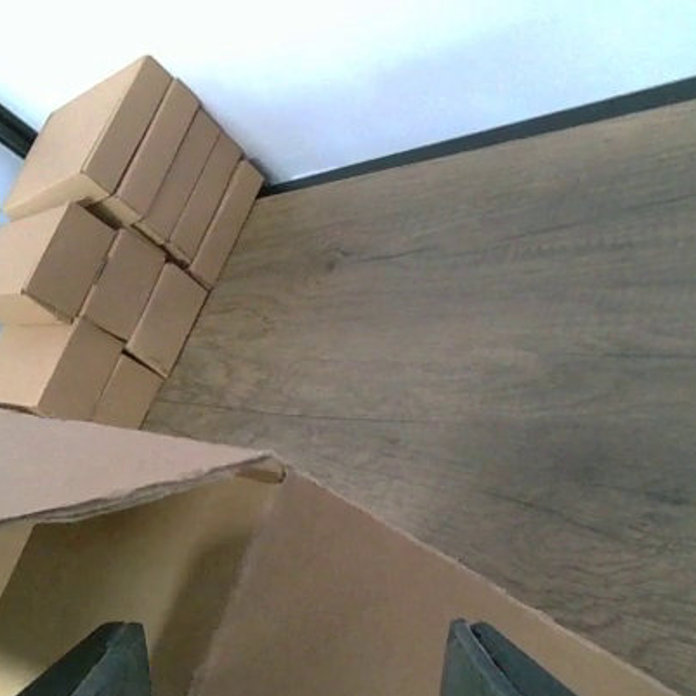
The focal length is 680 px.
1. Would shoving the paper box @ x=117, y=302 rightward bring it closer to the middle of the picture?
Yes
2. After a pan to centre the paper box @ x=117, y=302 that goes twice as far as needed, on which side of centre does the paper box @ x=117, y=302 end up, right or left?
Right
